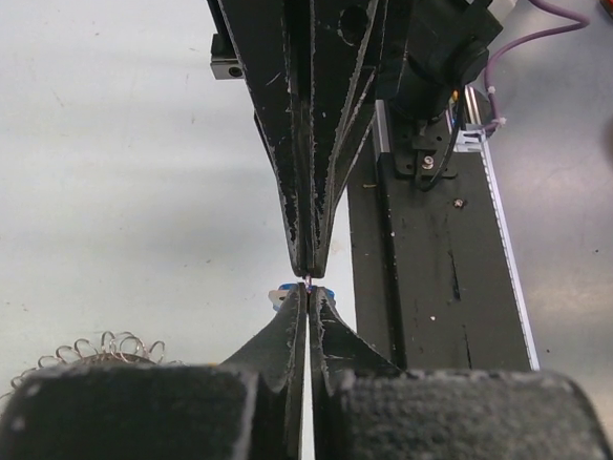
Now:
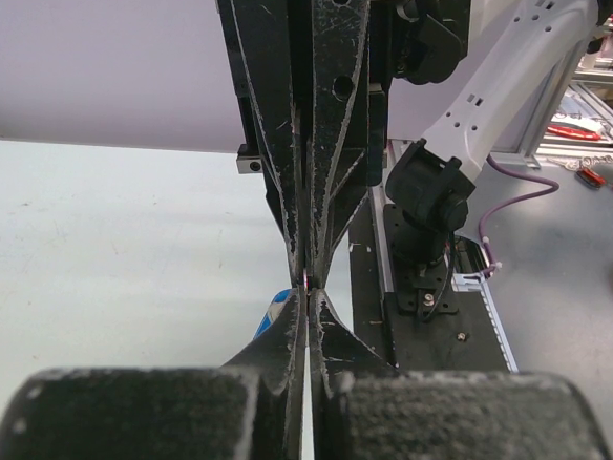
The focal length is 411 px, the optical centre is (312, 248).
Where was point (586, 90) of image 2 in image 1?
out of view
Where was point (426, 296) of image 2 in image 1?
[426, 159]
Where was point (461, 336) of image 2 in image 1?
[458, 203]
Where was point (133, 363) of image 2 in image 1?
[112, 241]
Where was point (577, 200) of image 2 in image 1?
[593, 37]
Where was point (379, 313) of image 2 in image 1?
[373, 176]
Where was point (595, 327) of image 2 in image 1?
[587, 189]
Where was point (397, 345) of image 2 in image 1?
[393, 212]
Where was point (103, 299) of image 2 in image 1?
[59, 166]
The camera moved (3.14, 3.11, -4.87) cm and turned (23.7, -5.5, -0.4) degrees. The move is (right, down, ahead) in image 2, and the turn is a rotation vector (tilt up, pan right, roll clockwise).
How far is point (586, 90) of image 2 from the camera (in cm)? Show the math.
Same point in image 1: out of view, so can't triangulate
Depth ≈ 102.5 cm
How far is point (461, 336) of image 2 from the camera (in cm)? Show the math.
Same point in image 1: (458, 203)
Lens distortion: small
Corrected for the turn = (458, 203) rotated by (-23.7, 5.5, 0.4) degrees = (512, 380)
Parallax in x = 512 - 461 = 51 px
Pixels from centre = 512 - 312 = 200 px
Depth = (focal length * move right - pixels from centre * move ahead) / parallax = (411 * 3.14 - 200 * (-4.87)) / 51 = (1290.54 - (-974)) / 51 = 2264.54 / 51 = 44.4 cm
